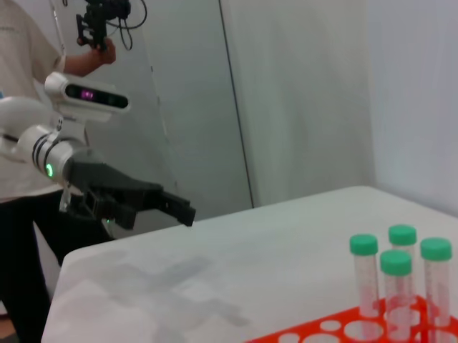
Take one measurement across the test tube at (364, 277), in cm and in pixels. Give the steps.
Real span ≈ 6.8 cm
Edges: (363, 234), (366, 316)
Span in pixels = √((366 − 363)² + (316 − 234)²) = 82 px
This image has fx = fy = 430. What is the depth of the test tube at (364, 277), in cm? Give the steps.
Depth = focal length × real span ÷ span in pixels = 430 × 6.8 ÷ 82 = 35.7 cm
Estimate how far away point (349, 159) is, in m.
1.13
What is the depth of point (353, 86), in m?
1.04
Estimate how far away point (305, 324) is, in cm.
35.4
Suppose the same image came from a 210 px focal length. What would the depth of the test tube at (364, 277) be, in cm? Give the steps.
Depth = focal length × real span ÷ span in pixels = 210 × 6.8 ÷ 82 = 17.4 cm
